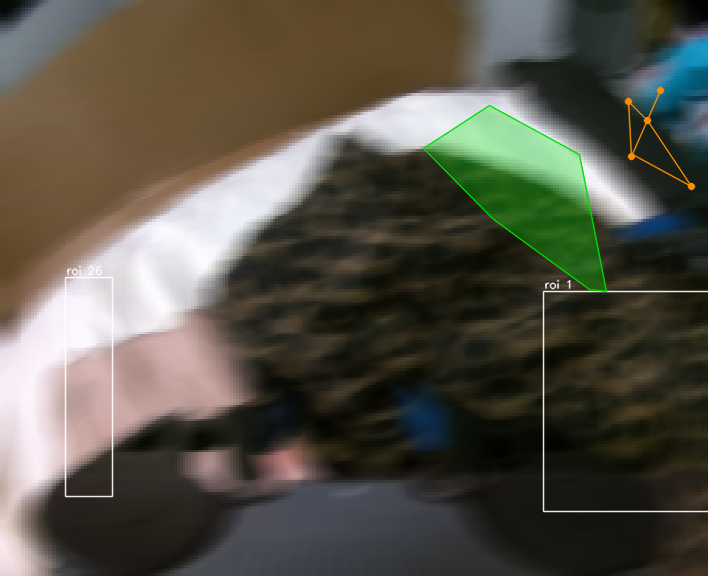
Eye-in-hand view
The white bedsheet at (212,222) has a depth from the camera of 8.9 inches.
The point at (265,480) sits 2.4 inches from the camera.
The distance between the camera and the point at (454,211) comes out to 7.2 inches.
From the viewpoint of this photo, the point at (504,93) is 11.6 inches away.
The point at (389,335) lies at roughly 5.5 inches from the camera.
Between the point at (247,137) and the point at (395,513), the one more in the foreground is the point at (395,513).
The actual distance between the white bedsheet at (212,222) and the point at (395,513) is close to 9.2 inches.
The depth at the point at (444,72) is 11.9 inches.
